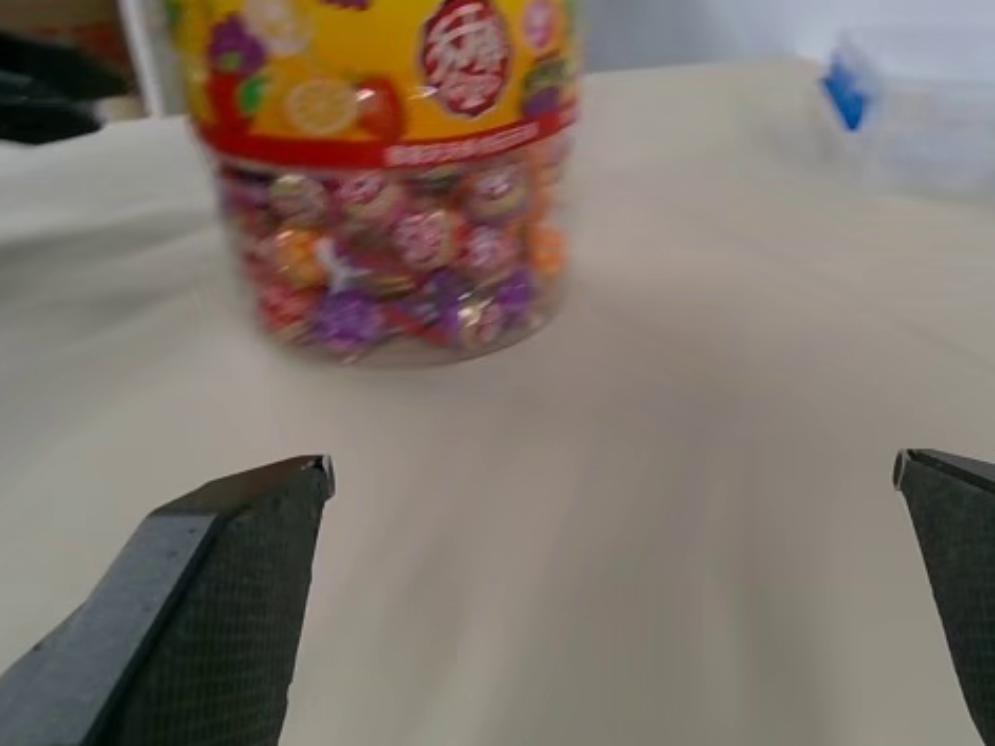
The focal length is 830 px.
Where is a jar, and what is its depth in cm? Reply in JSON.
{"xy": [388, 142], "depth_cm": 25.9}
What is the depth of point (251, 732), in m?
0.075
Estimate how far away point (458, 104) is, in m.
0.260
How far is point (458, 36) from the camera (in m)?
0.249
